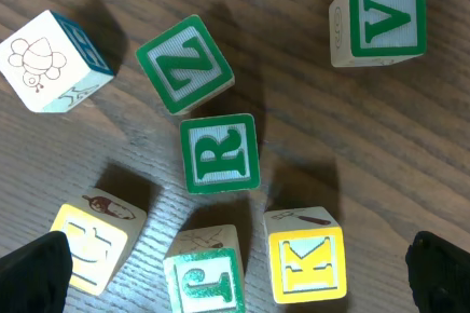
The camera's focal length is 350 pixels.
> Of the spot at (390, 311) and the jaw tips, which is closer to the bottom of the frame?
the spot at (390, 311)
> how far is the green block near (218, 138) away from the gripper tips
5 centimeters
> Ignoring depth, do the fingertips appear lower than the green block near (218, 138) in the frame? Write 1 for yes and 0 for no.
1
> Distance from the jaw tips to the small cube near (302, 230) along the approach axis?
4 centimeters
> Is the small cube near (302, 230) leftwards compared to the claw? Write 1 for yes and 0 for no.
0
